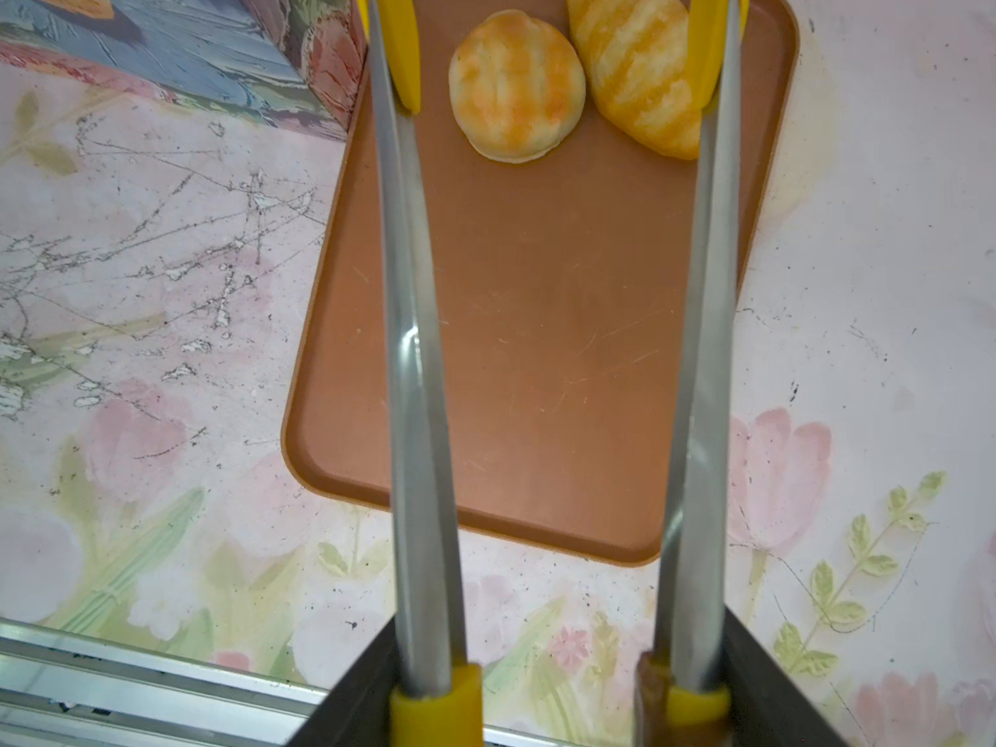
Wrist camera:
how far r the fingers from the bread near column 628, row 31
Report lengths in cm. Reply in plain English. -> The bread near column 628, row 31 sits 28.7cm from the gripper's fingertips.
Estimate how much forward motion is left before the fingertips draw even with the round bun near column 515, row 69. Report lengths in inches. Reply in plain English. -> Along where the gripper points, the separation between its tips and the round bun near column 515, row 69 is 8.9in.
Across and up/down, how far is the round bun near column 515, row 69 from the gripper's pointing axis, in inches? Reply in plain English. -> Aligning the claw with the round bun near column 515, row 69 in the gripper frame takes 1.0in left and 4.8in up.
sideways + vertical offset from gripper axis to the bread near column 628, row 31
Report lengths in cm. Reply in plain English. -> To line the gripper up with the bread near column 628, row 31 in its own frame, it should move 4.0cm right and 14.1cm up.
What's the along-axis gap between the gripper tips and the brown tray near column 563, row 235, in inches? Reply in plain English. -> The fingertips would draw even with the brown tray near column 563, row 235 after a forward move of 9.6in.
